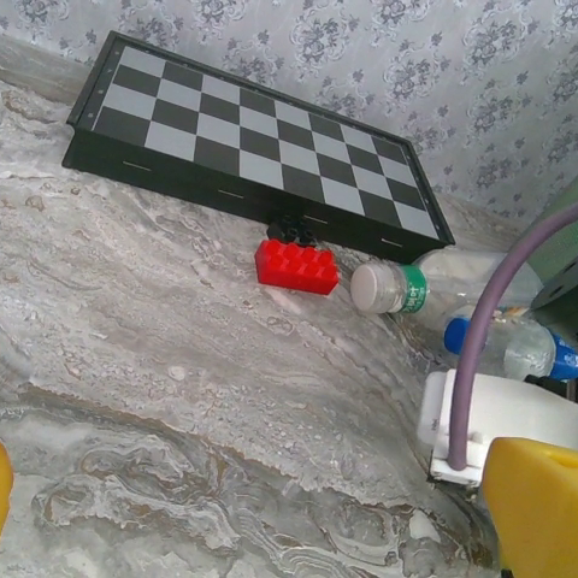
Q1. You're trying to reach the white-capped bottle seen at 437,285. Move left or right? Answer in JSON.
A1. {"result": "right"}

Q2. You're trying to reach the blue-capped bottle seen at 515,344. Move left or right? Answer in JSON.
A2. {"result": "right"}

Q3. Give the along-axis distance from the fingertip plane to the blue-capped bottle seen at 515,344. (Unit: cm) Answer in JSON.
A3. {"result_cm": 25.3}

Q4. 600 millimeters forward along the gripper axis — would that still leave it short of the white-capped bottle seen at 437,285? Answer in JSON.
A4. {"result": false}

